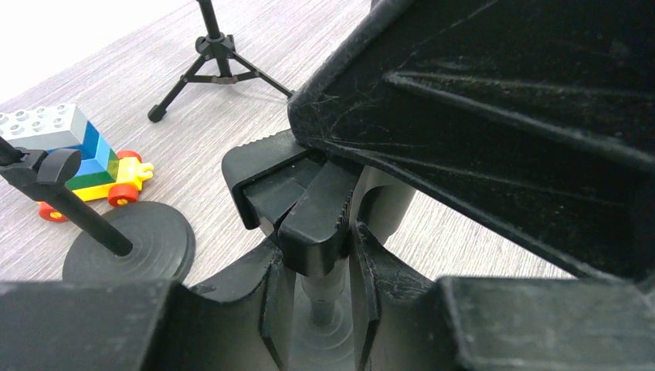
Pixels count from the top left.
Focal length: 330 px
Operator: Which has more distance from the camera: the surface at 373,135 or the surface at 212,192?
Robot: surface at 212,192
Operator: Along the viewing direction, how far away is the surface at 300,308 (millimeters)?
Robot: 270
Operator: Looking at this photo, what's the depth of the surface at 420,182 (millimeters)?
Robot: 75
Operator: When you look at this picture and think about how far things are from the camera, which would you say is nearer, the surface at 312,353 or the surface at 400,292?
Robot: surface at 400,292
Operator: I'm checking: the surface at 497,183 further than 28 millimeters from the camera? (Y/N)
Robot: Y
